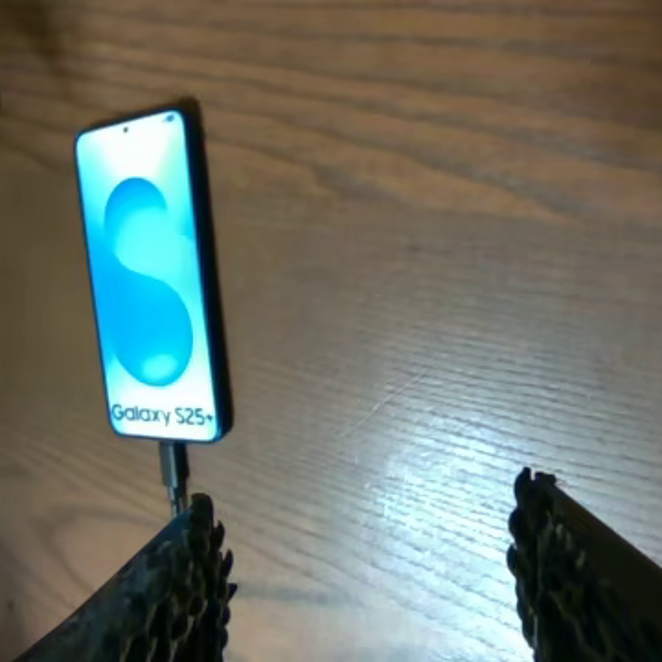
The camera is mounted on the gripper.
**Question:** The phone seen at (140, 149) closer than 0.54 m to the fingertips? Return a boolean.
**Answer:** True

